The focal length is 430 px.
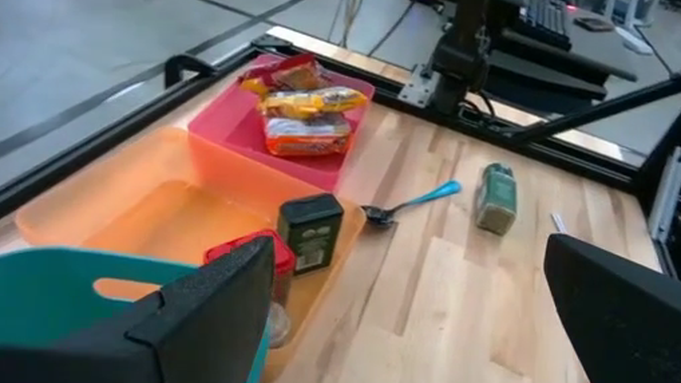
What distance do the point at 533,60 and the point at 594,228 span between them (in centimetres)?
65.4

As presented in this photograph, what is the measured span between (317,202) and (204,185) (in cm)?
17.4

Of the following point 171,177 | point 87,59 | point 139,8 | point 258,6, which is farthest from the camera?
point 258,6

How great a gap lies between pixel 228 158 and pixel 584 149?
0.624 metres

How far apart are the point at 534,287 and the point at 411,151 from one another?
272mm

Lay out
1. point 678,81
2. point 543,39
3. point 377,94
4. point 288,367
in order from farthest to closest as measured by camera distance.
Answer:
point 543,39
point 377,94
point 678,81
point 288,367

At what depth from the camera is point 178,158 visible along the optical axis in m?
0.513

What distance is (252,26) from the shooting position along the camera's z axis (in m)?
3.151

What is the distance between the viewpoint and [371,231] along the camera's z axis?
52.5 centimetres

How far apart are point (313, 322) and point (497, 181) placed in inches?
12.71

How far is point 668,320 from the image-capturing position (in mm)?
66

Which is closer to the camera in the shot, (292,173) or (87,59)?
(292,173)

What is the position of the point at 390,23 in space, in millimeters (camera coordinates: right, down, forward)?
(402, -1351, 3418)

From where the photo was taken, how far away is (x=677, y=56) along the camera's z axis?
3.360m

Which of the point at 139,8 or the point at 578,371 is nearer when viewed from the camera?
the point at 578,371

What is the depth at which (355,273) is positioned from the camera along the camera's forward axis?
1.546 ft

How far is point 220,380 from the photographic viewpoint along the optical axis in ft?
0.260

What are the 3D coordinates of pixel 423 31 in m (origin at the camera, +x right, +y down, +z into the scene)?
(0.663, -1.273, 3.364)

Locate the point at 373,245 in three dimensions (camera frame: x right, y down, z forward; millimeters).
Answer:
(40, 63, 507)

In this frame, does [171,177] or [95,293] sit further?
[171,177]

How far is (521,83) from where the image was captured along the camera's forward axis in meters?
1.686

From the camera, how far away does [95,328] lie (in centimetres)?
6.6

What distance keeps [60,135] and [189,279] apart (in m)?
2.211
